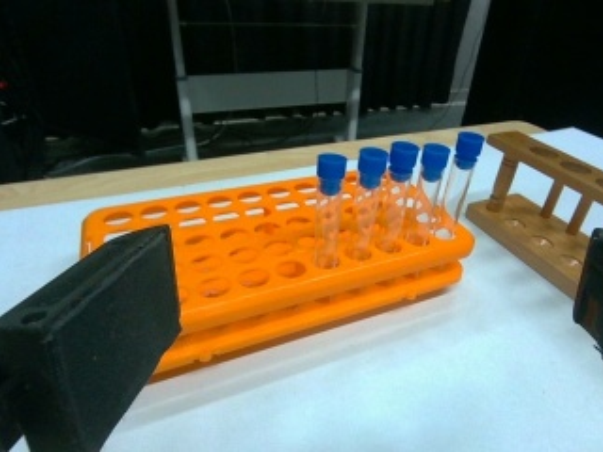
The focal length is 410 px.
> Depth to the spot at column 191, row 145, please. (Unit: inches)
~68.9 in
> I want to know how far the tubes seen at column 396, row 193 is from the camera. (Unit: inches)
~9.4 in
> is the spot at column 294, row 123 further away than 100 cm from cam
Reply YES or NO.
YES
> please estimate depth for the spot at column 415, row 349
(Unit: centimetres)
~25.5 cm
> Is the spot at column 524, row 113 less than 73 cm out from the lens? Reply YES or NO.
NO
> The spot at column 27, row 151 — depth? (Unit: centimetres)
~157.5 cm
